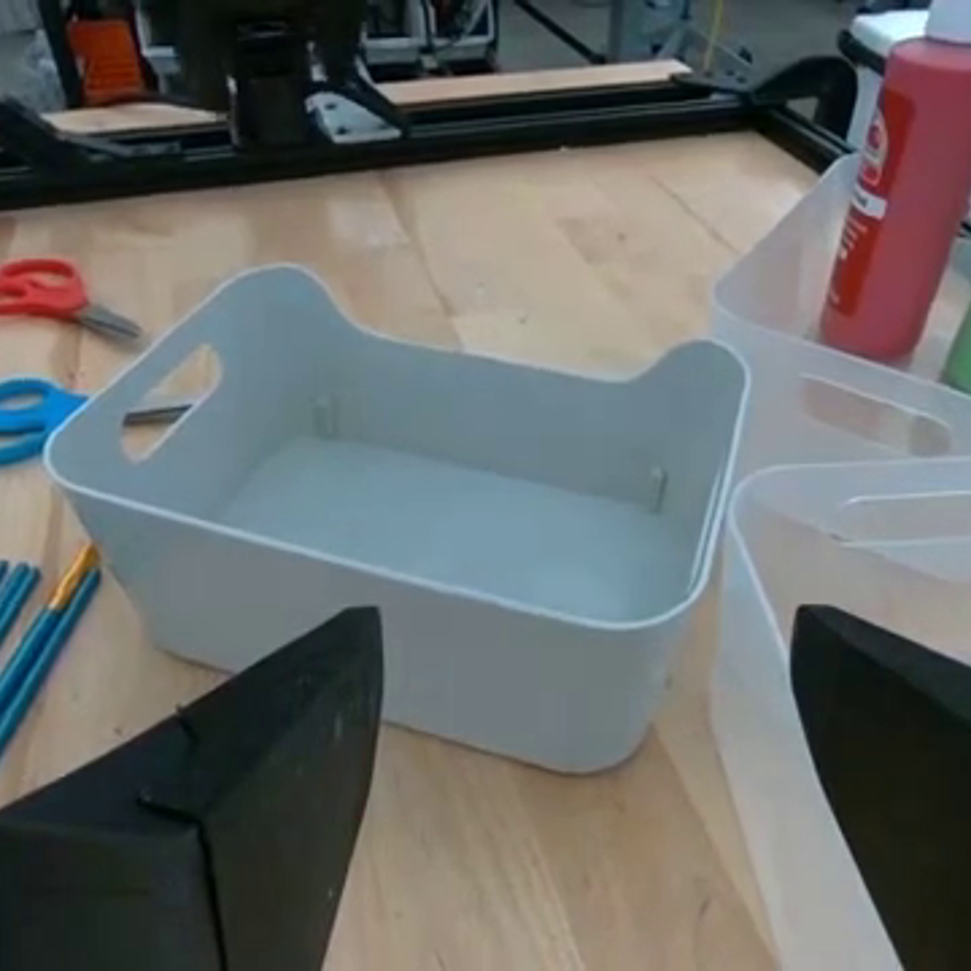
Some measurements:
From the camera's view, which side of the gripper is the red bottle at x=929, y=176 on, left or right?
right

Which of the gripper's sides, left or right, faces away from the red bottle at x=929, y=176 from the wrist camera's view?
left

